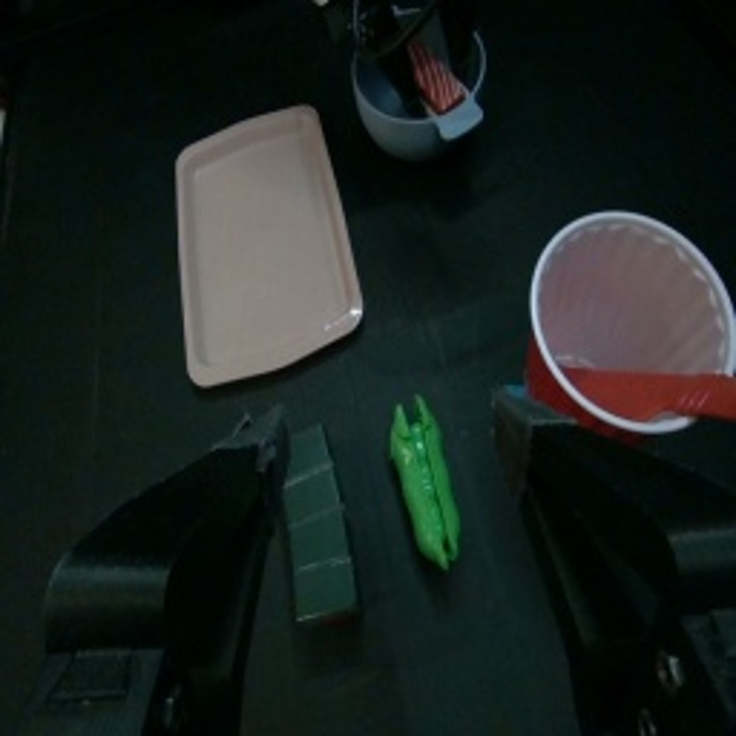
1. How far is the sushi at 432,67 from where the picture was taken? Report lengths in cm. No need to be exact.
About 38cm
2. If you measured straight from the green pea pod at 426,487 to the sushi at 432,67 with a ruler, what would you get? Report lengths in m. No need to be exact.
About 0.26m
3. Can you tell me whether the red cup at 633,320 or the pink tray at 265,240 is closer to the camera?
The red cup
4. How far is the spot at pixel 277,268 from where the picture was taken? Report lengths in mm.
About 407mm
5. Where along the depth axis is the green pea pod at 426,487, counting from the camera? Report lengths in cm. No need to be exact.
About 30cm
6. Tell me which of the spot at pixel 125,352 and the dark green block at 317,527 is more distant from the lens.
The spot at pixel 125,352
